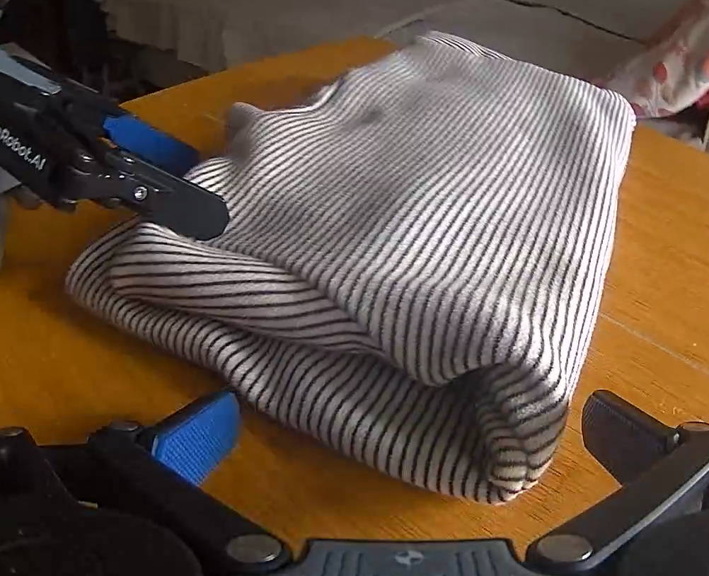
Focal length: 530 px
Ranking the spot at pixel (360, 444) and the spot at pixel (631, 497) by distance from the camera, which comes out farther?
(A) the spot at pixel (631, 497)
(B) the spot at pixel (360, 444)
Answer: (B) the spot at pixel (360, 444)
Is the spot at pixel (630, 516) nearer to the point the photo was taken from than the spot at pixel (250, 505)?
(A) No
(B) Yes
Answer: (B) Yes
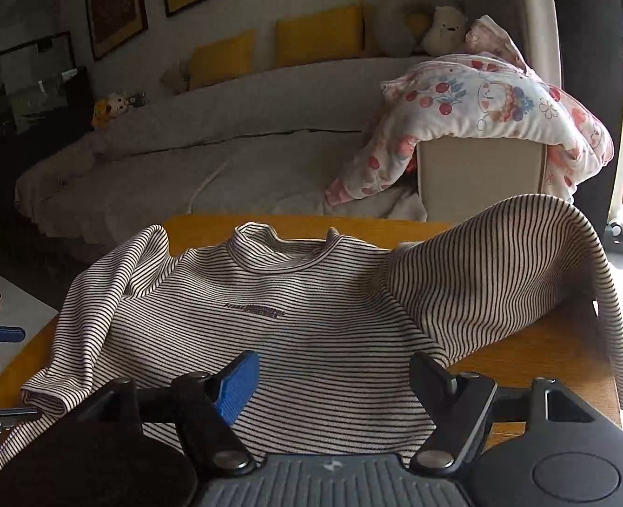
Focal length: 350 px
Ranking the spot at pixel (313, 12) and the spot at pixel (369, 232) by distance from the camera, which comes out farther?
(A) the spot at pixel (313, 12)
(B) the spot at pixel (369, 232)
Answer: (A) the spot at pixel (313, 12)
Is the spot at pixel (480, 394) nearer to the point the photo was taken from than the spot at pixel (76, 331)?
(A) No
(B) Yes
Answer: (B) Yes
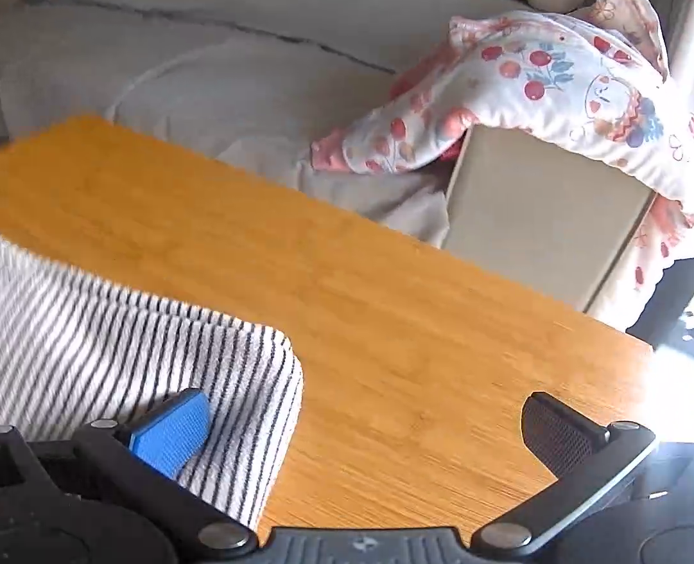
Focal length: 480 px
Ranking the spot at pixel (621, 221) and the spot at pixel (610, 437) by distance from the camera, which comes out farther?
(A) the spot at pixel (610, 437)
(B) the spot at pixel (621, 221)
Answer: (B) the spot at pixel (621, 221)
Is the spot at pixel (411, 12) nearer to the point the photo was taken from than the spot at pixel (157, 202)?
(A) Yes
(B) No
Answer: (B) No
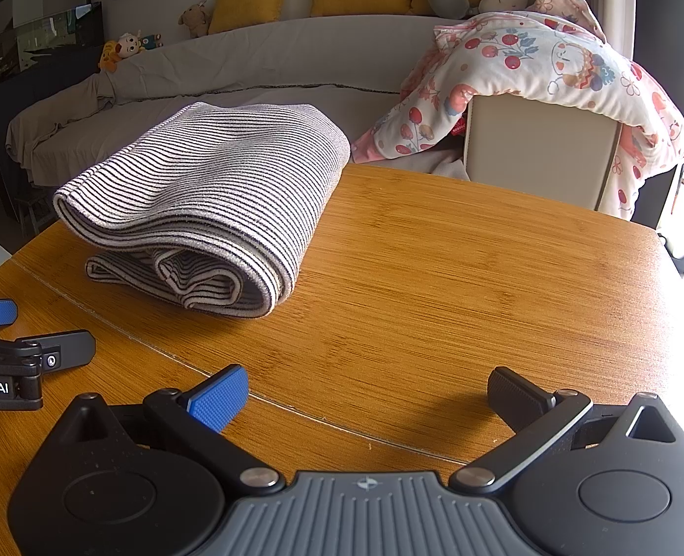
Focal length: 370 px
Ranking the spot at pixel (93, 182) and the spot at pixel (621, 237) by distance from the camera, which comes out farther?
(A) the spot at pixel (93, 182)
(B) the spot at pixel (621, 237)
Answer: (B) the spot at pixel (621, 237)
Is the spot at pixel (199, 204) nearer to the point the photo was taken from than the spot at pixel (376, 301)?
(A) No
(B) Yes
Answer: (B) Yes
